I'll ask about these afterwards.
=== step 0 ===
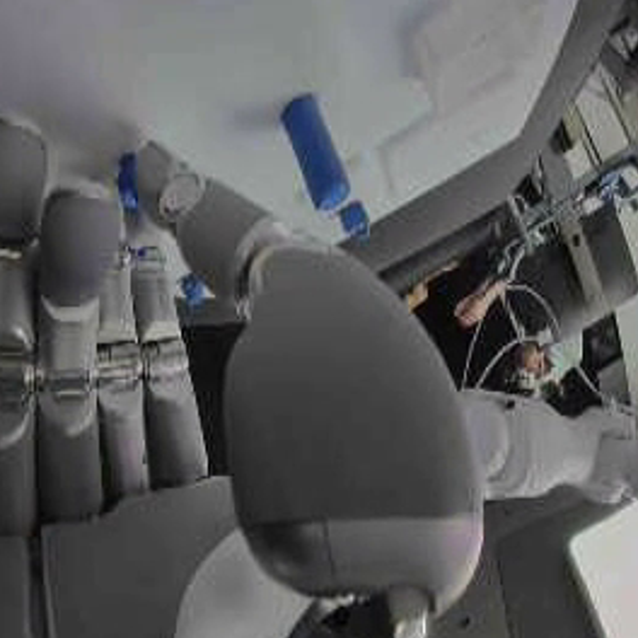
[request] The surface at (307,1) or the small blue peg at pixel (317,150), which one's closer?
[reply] the surface at (307,1)
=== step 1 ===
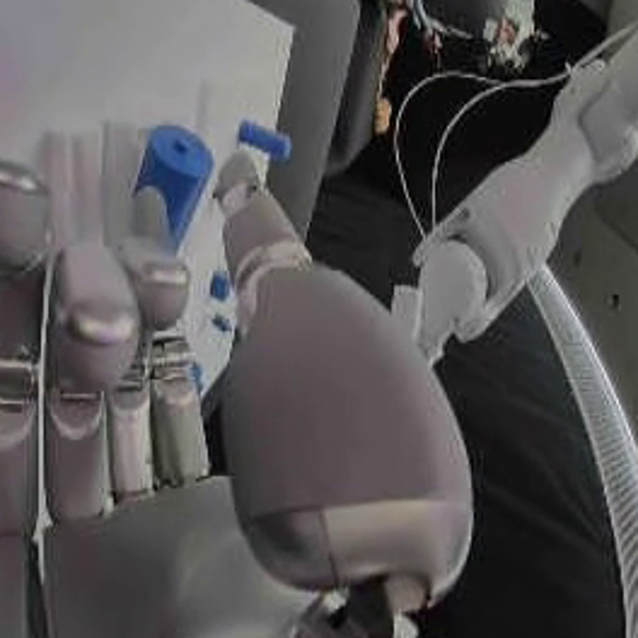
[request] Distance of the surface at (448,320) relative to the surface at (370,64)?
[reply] 50.7 inches
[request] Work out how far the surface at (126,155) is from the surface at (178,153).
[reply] 1.2 inches
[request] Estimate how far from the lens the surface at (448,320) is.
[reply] 13.7 inches
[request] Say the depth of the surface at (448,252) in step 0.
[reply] 57.8 inches
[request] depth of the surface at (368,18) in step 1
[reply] 45.8 inches
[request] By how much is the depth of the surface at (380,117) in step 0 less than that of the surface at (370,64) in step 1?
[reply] 43.2 inches
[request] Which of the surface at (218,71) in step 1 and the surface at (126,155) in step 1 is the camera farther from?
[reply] the surface at (218,71) in step 1
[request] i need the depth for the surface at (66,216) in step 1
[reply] 4.3 inches
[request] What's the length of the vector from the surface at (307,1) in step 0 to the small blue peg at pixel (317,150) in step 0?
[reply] 1.8 inches
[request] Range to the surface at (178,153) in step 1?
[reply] 5.1 inches
